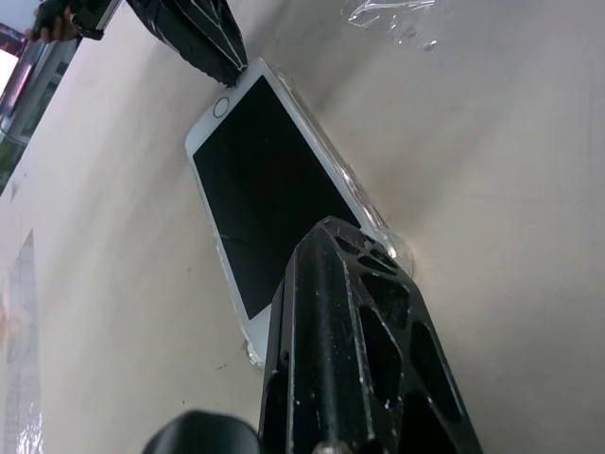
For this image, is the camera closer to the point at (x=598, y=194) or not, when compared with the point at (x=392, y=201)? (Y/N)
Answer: Y
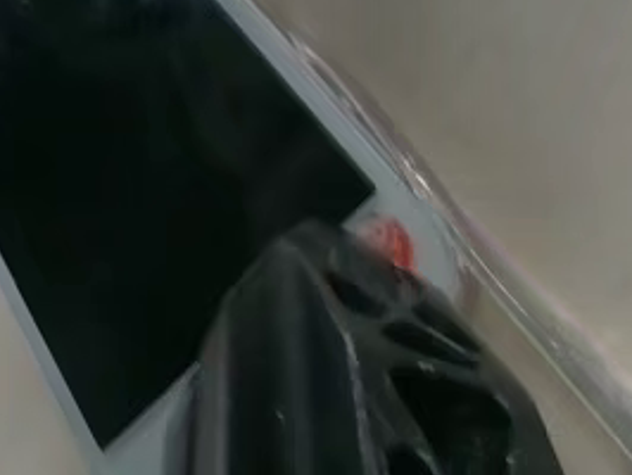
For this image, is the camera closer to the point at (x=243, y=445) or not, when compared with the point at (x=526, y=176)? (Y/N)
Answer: Y
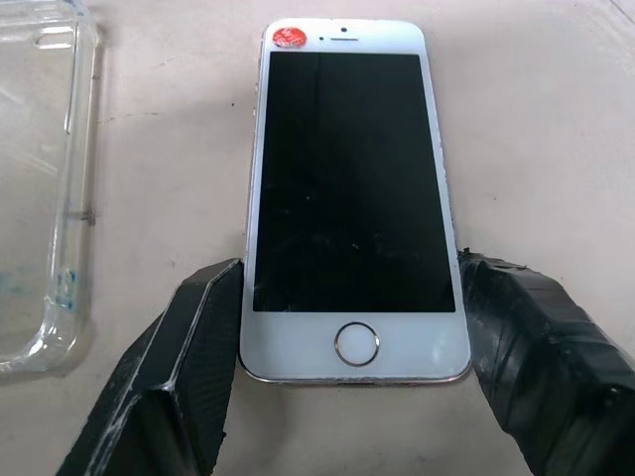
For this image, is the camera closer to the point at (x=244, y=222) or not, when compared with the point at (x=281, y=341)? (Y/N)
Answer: N
